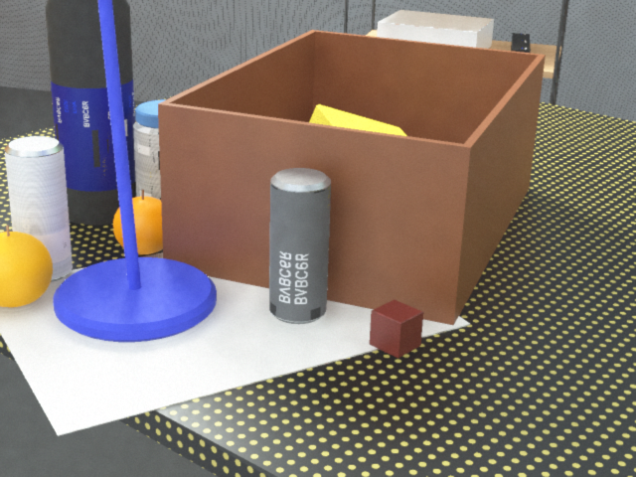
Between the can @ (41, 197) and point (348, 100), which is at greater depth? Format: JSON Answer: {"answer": "point (348, 100)"}
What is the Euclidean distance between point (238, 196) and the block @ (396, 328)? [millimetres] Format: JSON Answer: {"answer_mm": 209}
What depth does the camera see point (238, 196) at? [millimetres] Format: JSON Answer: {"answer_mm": 929}
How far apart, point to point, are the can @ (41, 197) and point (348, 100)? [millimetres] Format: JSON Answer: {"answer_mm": 492}
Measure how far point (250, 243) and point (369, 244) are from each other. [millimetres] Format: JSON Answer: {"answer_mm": 120}
